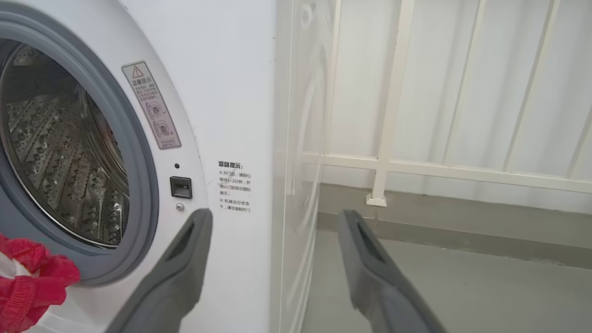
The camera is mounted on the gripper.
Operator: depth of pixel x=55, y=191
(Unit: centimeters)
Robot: 61.3
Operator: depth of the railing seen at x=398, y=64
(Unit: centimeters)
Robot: 110.6
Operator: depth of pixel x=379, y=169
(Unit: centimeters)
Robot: 124.6
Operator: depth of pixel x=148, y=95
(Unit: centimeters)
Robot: 28.9
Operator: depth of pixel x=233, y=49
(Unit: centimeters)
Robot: 24.5
